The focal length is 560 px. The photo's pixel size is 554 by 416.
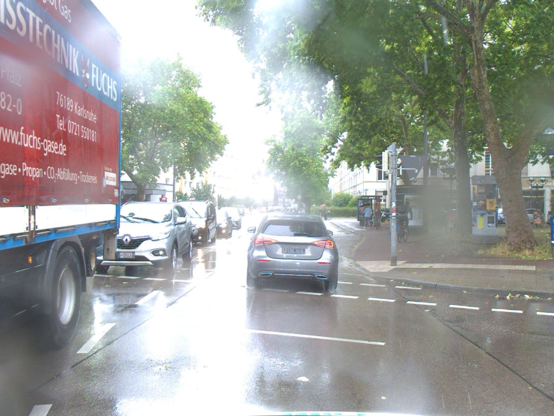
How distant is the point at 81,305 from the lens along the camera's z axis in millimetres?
6546

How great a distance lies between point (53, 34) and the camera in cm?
546

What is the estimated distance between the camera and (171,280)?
488 inches

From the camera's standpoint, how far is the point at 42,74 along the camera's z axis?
511 cm

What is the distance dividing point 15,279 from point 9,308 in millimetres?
267

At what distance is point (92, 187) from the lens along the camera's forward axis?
21.8 feet

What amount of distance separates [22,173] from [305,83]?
838 inches

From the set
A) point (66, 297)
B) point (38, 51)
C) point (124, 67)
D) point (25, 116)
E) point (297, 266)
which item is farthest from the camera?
point (297, 266)

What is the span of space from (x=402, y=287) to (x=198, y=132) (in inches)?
1752

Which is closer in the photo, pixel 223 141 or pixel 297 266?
pixel 297 266

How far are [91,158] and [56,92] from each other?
1244 millimetres

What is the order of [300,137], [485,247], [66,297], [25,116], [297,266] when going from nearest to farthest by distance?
1. [25,116]
2. [66,297]
3. [297,266]
4. [485,247]
5. [300,137]

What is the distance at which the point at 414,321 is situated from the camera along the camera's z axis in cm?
796

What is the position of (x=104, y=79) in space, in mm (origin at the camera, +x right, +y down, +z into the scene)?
(-2228, -1573, 7257)

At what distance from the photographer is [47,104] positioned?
5.24 metres

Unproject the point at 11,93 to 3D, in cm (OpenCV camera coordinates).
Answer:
(-208, -85, 444)

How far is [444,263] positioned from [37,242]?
13.4m

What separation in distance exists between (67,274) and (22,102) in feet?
6.46

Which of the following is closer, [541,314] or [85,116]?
[85,116]

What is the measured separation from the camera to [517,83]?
91.6 feet

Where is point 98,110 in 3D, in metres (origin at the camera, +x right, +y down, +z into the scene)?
(-2.23, -1.17, 7.06)

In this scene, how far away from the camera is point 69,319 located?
6350 millimetres

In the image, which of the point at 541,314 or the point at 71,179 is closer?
the point at 71,179
